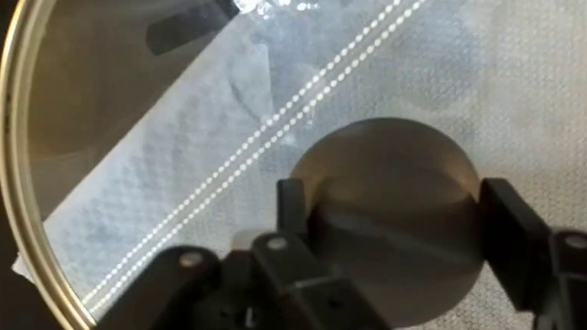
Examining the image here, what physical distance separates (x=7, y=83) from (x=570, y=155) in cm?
29.0

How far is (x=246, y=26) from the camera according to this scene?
1.042 ft

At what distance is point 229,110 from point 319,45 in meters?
0.07

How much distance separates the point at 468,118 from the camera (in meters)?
0.32

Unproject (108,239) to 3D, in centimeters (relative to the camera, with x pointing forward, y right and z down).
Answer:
(38.0, -12.5, 5.1)

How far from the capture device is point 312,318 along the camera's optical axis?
0.09m

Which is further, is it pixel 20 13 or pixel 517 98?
pixel 517 98

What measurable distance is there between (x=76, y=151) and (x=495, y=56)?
0.847 ft

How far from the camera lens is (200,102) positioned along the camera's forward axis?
338mm

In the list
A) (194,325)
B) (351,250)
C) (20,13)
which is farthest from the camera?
(20,13)

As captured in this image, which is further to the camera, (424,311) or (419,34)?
(419,34)

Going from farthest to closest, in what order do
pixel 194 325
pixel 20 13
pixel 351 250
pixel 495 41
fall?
pixel 495 41, pixel 20 13, pixel 351 250, pixel 194 325

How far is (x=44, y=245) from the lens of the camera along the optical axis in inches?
8.54

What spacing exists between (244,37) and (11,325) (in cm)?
27.9

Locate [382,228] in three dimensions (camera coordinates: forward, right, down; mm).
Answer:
(157, 25, 18)

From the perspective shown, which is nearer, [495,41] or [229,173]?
[495,41]

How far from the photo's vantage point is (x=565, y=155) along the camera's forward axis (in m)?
0.32

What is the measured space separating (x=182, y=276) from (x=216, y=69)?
0.23 m

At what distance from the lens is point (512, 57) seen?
1.010ft

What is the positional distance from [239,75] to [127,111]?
7.4 cm

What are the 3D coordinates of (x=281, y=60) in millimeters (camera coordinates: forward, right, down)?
(323, -7, -60)

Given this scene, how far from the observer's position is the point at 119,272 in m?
0.39

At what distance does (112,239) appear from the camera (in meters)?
0.38
